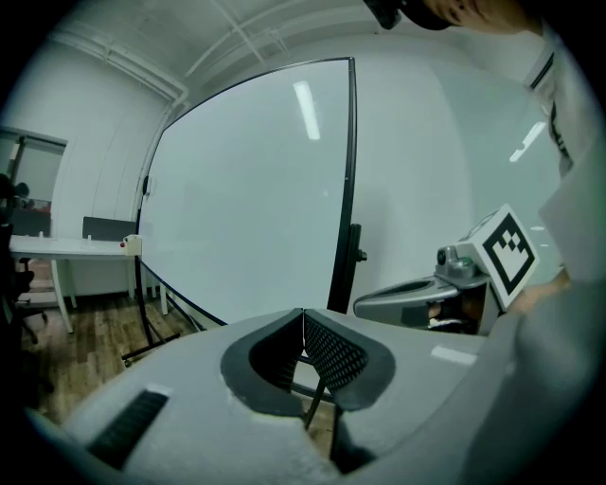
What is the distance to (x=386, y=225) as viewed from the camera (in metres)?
0.641

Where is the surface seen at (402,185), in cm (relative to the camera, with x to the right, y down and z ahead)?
(50.4, -28.1, 61.6)

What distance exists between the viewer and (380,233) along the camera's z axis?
2.135 feet

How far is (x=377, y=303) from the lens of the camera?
0.129 meters

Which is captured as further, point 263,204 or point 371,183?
point 371,183

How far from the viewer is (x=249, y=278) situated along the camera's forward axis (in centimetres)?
33.1

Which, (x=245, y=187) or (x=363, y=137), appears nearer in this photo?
(x=245, y=187)

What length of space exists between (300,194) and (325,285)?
19.9 centimetres

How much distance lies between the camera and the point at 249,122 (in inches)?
14.03

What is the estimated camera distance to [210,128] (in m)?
0.410

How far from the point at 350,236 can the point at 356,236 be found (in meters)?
0.010

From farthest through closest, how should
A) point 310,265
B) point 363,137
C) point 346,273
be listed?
1. point 363,137
2. point 310,265
3. point 346,273

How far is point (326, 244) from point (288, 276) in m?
0.106

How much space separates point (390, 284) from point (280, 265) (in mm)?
591

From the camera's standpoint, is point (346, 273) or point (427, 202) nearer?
point (346, 273)

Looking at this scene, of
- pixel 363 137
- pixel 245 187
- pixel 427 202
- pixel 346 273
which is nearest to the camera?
pixel 346 273

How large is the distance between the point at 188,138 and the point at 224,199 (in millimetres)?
453

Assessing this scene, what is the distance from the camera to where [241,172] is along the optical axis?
0.352m

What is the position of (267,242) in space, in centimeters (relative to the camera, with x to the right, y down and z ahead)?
(-8.3, 0.6, 31.9)

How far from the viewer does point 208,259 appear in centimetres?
37.7

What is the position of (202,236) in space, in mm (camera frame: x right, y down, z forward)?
(-315, -12, 389)

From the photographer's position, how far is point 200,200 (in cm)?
39.7

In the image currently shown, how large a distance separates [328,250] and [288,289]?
0.397ft
